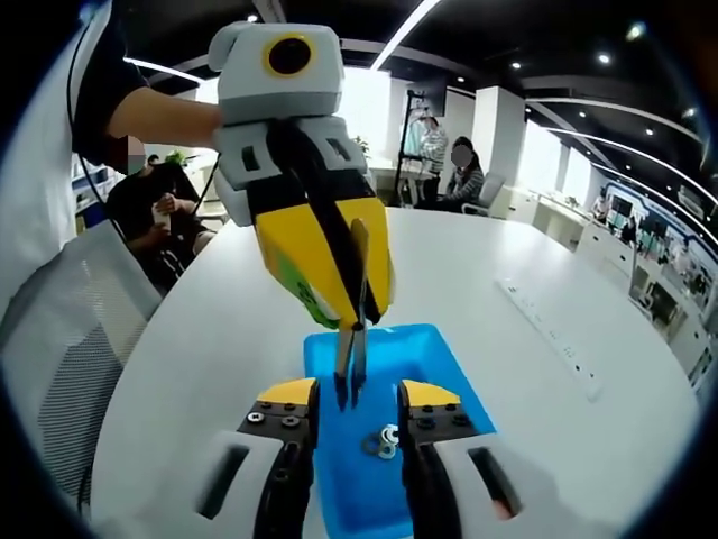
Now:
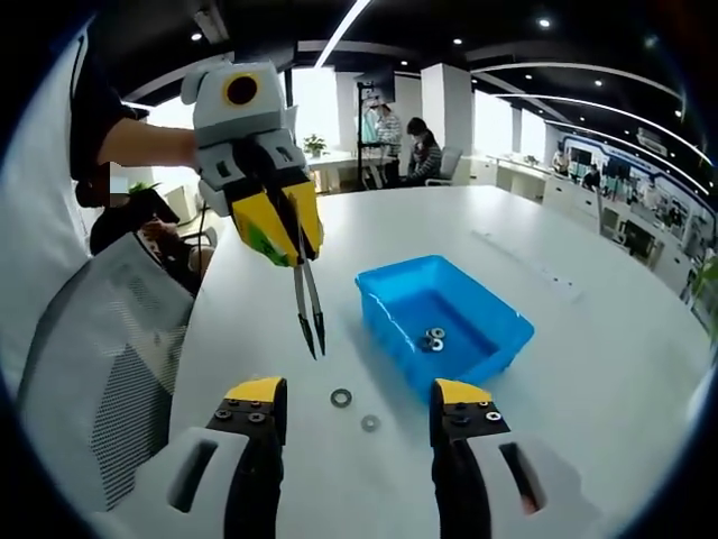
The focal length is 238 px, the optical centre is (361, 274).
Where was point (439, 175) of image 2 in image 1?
[477, 201]
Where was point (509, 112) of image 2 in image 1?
[558, 148]
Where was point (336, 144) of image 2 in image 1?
[380, 150]
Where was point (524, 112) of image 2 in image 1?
[572, 151]
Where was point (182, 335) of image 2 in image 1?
[141, 336]
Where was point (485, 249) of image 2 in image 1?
[505, 311]
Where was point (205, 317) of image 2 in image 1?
[163, 325]
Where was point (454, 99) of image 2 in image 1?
[505, 125]
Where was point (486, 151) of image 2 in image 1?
[529, 184]
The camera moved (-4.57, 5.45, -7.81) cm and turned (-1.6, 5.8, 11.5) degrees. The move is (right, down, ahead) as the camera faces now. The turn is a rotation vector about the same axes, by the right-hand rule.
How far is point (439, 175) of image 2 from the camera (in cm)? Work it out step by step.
Match in image 1: (477, 201)
Lens distortion: too large to triangulate
Estimated depth ≈ 203.3 cm
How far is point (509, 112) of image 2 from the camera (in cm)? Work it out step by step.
Match in image 1: (558, 148)
Lens distortion: too large to triangulate
Estimated depth ≈ 363.2 cm
